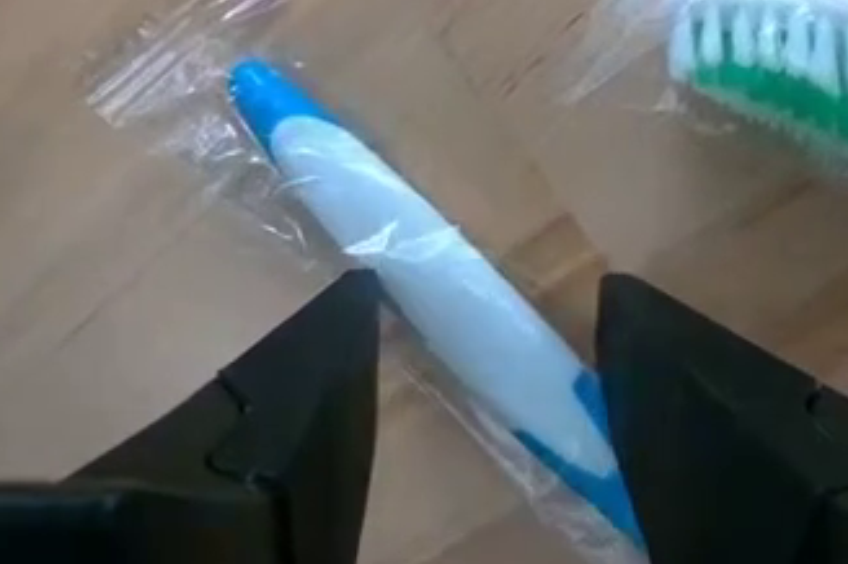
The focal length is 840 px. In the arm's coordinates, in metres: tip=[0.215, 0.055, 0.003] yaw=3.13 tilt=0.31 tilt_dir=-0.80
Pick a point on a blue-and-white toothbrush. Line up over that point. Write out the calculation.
Blue-and-white toothbrush: at (402, 260)
Going straight down, the gripper lands at: (484, 319)
Error right in the picture ≈ -0.010 m
Error up in the picture ≈ 0.008 m
Picture right, in the arm's axes = (cos(yaw), sin(yaw)) = (cos(3.13), sin(3.13)) = (-1.000, 0.012)
Picture up, in the arm's axes = (-sin(yaw), cos(yaw)) = (-0.012, -1.000)
Move = error right × picture right + error up × picture up = -0.010 × (-1.000, 0.012) + 0.008 × (-0.012, -1.000) = (0.010, -0.008) m
Goal = tip + move = (0.215, 0.055) + (0.010, -0.008) = (0.225, 0.047) m
Distance to move = √(0.010² + (-0.008)²) = 0.013 m
Lined up to begin with (within 0.02 m)? 0.013 < 0.02, so yes
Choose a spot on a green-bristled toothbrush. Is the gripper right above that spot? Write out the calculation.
Green-bristled toothbrush: at (844, 84)
Going straight down, the gripper lands at: (484, 319)
Error right in the picture ≈ 0.039 m
Error up in the picture ≈ 0.030 m
Picture right, in the arm's axes = (cos(yaw), sin(yaw)) = (cos(3.13), sin(3.13)) = (-1.000, 0.012)
Picture up, in the arm's axes = (-sin(yaw), cos(yaw)) = (-0.012, -1.000)
Move = error right × picture right + error up × picture up = 0.039 × (-1.000, 0.012) + 0.030 × (-0.012, -1.000) = (-0.039, -0.030) m
Goal = tip + move = (0.215, 0.055) + (-0.039, -0.030) = (0.176, 0.025) m
Distance to move = √((-0.039)² + (-0.030)²) = 0.049 m
Lined up (within 0.02 m)? 0.049 ≥ 0.02, so no
